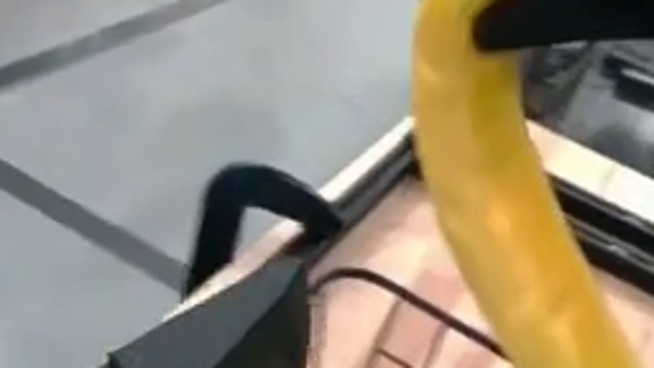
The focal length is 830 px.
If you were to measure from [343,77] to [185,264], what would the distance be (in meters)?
1.067

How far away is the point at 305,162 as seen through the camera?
227.3 cm

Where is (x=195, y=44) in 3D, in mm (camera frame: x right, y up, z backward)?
(-402, 440, -2686)

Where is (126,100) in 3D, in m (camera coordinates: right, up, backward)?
(-0.531, 0.227, -2.344)

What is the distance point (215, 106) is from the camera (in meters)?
2.414

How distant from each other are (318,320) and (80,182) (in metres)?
1.581

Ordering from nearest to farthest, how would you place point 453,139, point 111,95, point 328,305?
1. point 453,139
2. point 328,305
3. point 111,95

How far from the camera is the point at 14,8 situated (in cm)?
260.7

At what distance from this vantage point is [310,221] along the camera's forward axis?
0.586m

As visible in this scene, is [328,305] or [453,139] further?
[328,305]

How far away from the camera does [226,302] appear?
93 millimetres

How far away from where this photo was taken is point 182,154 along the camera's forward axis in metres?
2.196

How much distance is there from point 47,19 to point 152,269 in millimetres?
1126

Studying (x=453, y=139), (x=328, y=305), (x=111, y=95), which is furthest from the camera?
(x=111, y=95)

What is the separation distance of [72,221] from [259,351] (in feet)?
6.241

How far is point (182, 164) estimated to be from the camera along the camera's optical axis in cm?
215.5

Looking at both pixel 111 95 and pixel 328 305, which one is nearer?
pixel 328 305

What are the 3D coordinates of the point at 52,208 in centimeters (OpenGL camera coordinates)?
(-59.4, -5.2, -193.6)

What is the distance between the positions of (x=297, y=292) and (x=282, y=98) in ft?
8.035

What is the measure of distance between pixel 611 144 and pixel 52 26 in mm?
1671

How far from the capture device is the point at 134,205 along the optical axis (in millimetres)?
1995

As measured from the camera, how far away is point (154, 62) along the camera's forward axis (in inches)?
100.04
